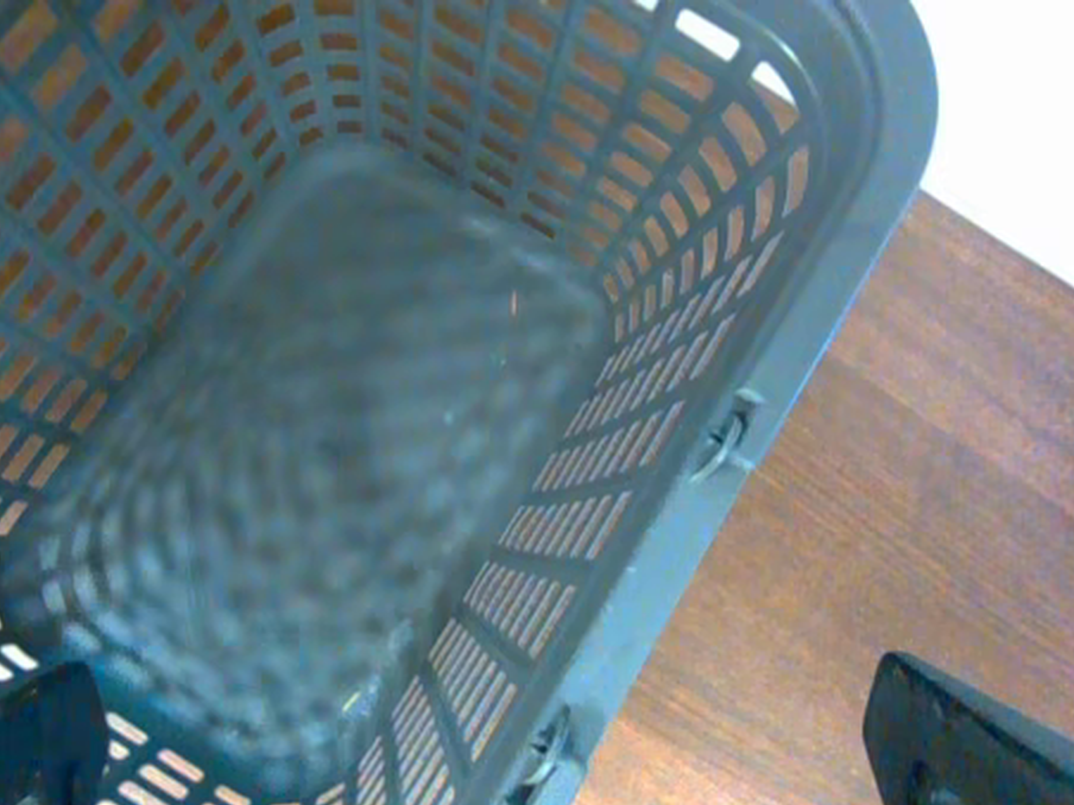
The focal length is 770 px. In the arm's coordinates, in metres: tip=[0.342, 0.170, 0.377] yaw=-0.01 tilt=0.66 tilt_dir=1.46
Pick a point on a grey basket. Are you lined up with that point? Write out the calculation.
Grey basket: at (22, 165)
Spot straight below the gripper: (439, 610)
Gap right in the image ~ -0.170 m
Gap up in the image ~ 0.172 m
Image right, in the arm's axes = (cos(yaw), sin(yaw)) = (cos(-0.01), sin(-0.01)) = (1.000, -0.010)
Image up, in the arm's axes = (-sin(yaw), cos(yaw)) = (0.010, 1.000)
Move = gap right * image right + gap up * image up = -0.170 * (1.000, -0.010) + 0.172 * (0.010, 1.000) = (-0.168, 0.174) m
New position = tip + move = (0.342, 0.170) + (-0.168, 0.174) = (0.174, 0.344) m
Length of the move = sqrt((-0.168)**2 + 0.174**2) = 0.242 m
Lined up (within 0.02 m)? 0.242 >= 0.02, so no
